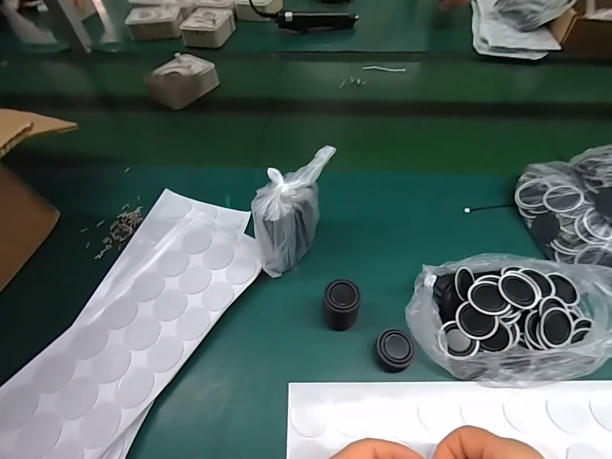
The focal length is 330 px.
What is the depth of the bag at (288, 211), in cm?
39.2
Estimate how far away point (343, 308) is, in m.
0.344
